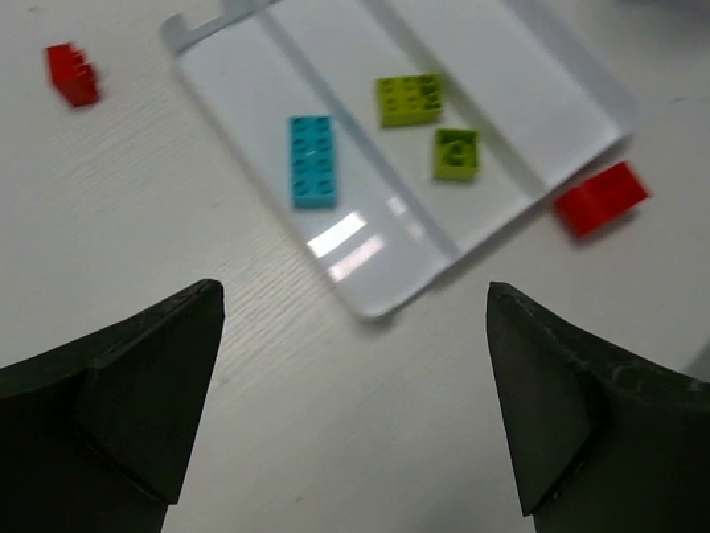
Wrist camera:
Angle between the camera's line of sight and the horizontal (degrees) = 76
